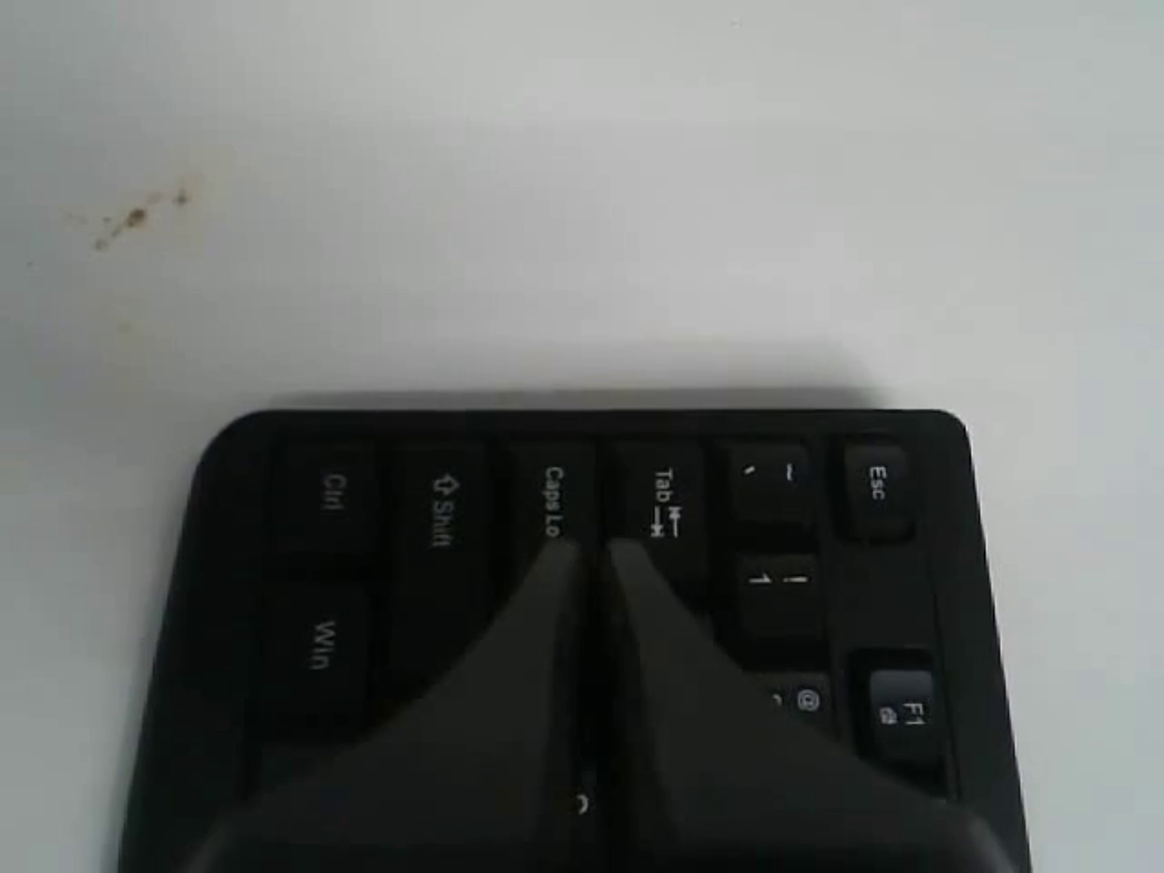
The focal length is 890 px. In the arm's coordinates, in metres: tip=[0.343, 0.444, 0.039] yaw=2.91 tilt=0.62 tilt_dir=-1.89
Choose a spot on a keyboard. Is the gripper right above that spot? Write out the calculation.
Keyboard: at (364, 528)
Where the gripper would land: (567, 648)
Error right in the picture ≈ -0.035 m
Error up in the picture ≈ 0.019 m
Picture right, in the arm's axes = (cos(yaw), sin(yaw)) = (cos(2.91), sin(2.91)) = (-0.973, 0.230)
Picture up, in the arm's axes = (-sin(yaw), cos(yaw)) = (-0.230, -0.973)
Move = error right × picture right + error up × picture up = -0.035 × (-0.973, 0.230) + 0.019 × (-0.230, -0.973) = (0.030, -0.027) m
Goal = tip + move = (0.343, 0.444) + (0.030, -0.027) = (0.373, 0.417) m
Distance to move = √(0.030² + (-0.027)²) = 0.040 m
Lined up (within 0.02 m)? 0.040 ≥ 0.02, so no
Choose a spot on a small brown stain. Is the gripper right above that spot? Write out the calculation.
Small brown stain: at (130, 219)
Where the gripper would land: (567, 648)
Error right in the picture ≈ -0.091 m
Error up in the picture ≈ 0.084 m
Picture right, in the arm's axes = (cos(yaw), sin(yaw)) = (cos(2.91), sin(2.91)) = (-0.973, 0.230)
Picture up, in the arm's axes = (-sin(yaw), cos(yaw)) = (-0.230, -0.973)
Move = error right × picture right + error up × picture up = -0.091 × (-0.973, 0.230) + 0.084 × (-0.230, -0.973) = (0.069, -0.103) m
Goal = tip + move = (0.343, 0.444) + (0.069, -0.103) = (0.412, 0.341) m
Distance to move = √(0.069² + (-0.103)²) = 0.124 m
Lined up (within 0.02 m)? 0.124 ≥ 0.02, so no
